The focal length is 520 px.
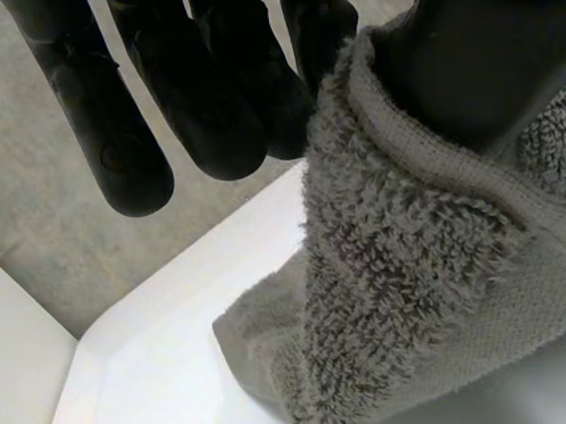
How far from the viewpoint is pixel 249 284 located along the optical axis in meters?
0.486

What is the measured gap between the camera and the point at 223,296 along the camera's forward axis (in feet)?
1.647

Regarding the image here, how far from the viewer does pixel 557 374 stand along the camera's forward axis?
0.748 feet

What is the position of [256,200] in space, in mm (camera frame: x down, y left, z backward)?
(-14, 33, -664)

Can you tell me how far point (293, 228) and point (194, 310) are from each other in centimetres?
12.7

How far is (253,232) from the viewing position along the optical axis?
0.583 m

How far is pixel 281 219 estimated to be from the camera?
566 millimetres

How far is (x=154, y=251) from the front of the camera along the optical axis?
0.679 metres

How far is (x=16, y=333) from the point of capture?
0.566 metres

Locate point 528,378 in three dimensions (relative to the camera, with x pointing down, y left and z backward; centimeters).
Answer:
(7.6, -11.2, -23.5)

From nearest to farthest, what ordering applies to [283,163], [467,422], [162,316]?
[467,422], [162,316], [283,163]

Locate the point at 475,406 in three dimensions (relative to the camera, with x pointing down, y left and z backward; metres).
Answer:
(0.090, -0.089, -0.240)

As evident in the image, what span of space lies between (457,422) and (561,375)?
1.98 inches

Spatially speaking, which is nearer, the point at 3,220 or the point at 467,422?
the point at 467,422

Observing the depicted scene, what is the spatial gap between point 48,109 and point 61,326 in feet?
0.883

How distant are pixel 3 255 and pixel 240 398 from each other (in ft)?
1.405

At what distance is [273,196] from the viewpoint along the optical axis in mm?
639

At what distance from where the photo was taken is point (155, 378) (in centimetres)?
45.0

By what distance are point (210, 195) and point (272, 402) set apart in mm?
381

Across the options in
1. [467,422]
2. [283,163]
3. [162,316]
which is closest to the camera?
[467,422]

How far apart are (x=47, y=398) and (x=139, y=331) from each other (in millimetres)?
109

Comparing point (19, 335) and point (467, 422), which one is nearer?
point (467, 422)
